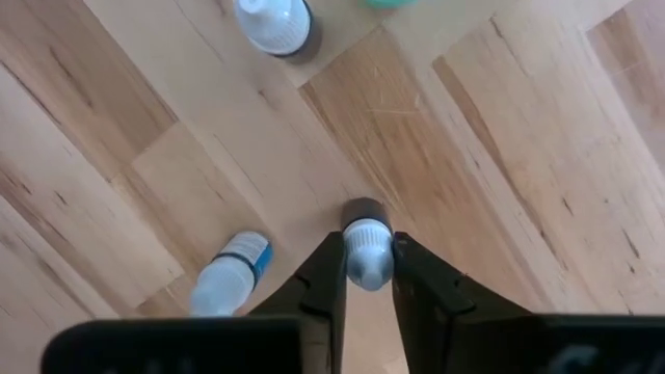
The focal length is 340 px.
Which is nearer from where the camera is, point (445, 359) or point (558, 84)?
point (445, 359)

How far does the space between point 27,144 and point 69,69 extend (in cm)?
3.9

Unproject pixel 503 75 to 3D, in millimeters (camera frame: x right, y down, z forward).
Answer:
(58, -39, 117)

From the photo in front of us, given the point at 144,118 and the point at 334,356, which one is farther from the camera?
the point at 144,118

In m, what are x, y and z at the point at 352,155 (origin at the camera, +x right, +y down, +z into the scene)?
(0.005, -0.012, 0.130)

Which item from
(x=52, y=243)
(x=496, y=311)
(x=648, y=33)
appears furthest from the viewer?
(x=52, y=243)

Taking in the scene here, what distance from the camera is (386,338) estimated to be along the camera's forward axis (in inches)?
5.88

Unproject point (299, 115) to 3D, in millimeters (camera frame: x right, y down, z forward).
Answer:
(-15, -27, 127)

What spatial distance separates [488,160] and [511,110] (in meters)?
0.019

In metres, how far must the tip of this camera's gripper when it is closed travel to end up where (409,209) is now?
0.031

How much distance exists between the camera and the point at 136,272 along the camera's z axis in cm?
15.1

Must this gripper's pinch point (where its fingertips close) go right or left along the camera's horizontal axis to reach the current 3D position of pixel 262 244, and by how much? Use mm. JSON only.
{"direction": "left", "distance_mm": 41}

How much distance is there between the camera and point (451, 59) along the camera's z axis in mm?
117

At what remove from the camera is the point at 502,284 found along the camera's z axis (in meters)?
0.137

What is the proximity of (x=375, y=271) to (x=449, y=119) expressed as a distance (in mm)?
63

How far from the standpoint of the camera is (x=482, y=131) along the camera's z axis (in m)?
0.123

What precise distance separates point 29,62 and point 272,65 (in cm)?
9.7

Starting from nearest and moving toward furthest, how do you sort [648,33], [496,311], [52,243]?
[496,311]
[648,33]
[52,243]

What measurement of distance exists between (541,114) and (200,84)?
0.413 feet

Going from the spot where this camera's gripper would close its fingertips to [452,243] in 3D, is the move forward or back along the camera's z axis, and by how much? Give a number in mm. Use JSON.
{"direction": "forward", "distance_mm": 26}

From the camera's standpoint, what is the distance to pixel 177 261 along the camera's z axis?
14.8 centimetres

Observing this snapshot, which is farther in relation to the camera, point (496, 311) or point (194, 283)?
point (194, 283)

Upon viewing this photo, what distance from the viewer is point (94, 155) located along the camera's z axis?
0.138m

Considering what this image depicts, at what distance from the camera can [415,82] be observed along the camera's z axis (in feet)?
0.395

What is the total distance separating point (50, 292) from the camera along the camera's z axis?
15.7 centimetres

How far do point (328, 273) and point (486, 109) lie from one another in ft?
0.282

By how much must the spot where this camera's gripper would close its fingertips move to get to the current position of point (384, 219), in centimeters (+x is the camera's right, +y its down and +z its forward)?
(0.7, -0.7, 1.7)
